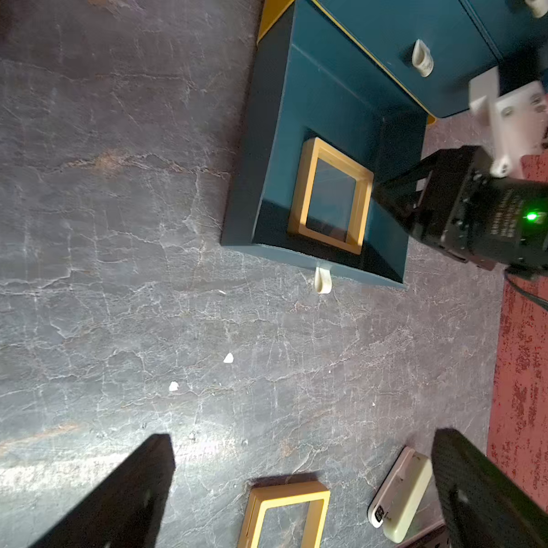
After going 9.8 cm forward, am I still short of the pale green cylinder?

yes

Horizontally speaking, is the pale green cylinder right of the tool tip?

yes

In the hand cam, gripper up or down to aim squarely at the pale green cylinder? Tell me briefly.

Down, in the camera frame.

